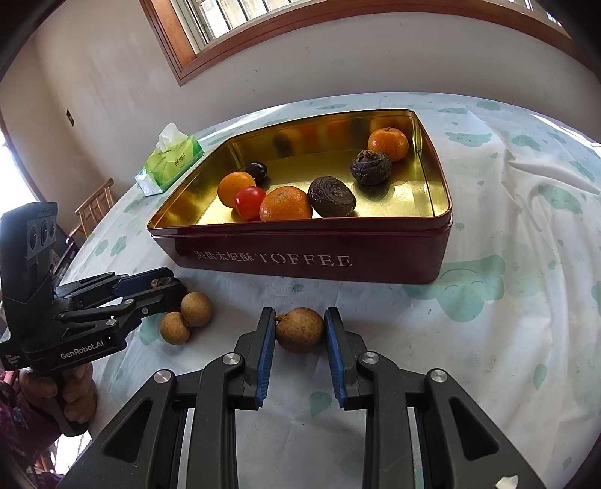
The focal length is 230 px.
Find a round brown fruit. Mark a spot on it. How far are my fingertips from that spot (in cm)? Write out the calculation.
Where the fingertips would meet: at (300, 320), depth ≈ 12.9 cm
Round brown fruit: at (299, 330), depth ≈ 10.9 cm
Ahead = object depth − fingertip depth = 10.9 − 12.9 = -2.0 cm
Right of the fingertips ≈ -0.1 cm
Down from the fingertips ≈ -0.1 cm
Straight-line distance = √(ahead² + right² + down²) = √((-2.0)² + (-0.1)² + (-0.1)²) = 2.0 cm
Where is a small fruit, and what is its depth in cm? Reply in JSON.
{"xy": [236, 180], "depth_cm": 21.6}
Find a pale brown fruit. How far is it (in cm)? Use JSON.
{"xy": [197, 306], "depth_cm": 14.4}
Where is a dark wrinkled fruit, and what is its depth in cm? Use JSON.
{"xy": [330, 197], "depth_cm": 16.1}
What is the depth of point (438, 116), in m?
0.269
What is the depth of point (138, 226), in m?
0.317
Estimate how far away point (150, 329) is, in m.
0.165
